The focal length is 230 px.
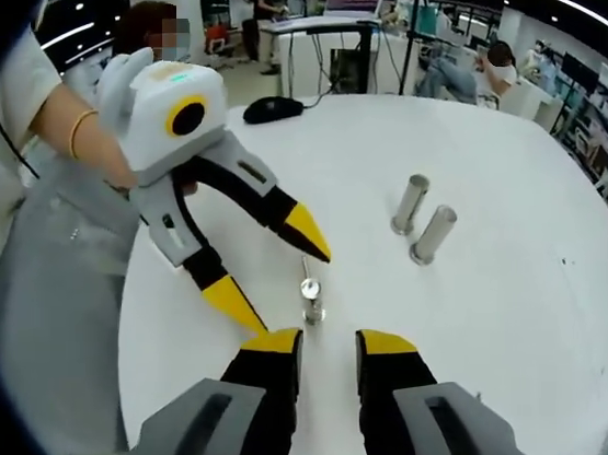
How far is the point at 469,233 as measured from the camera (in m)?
0.219

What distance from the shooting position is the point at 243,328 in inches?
7.05

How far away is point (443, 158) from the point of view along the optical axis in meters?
0.303

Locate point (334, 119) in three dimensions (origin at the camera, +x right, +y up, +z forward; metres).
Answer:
(0.051, 0.189, 0.373)

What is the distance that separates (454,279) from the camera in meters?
0.189

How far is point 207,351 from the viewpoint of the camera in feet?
0.546

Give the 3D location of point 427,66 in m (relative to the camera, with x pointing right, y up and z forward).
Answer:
(1.179, 1.610, 1.637)

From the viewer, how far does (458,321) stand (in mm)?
164

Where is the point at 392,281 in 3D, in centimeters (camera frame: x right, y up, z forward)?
(8.0, -4.9, 19.6)

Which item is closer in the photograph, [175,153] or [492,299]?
[175,153]

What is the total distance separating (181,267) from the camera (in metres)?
0.217

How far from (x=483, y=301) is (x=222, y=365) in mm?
248

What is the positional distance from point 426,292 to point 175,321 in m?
0.235

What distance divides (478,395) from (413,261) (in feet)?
0.493

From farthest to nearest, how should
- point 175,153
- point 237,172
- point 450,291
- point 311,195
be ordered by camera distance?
point 311,195 → point 450,291 → point 237,172 → point 175,153

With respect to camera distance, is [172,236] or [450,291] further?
[450,291]

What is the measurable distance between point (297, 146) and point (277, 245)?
0.562 ft

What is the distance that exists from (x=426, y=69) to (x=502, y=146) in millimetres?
2047

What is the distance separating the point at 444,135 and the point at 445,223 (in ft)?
0.956

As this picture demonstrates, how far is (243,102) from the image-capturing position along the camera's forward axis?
2.177m

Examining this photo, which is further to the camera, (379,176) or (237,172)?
(379,176)

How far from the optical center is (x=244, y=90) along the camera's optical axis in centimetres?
244.0

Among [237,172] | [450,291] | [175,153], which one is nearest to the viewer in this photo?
[175,153]
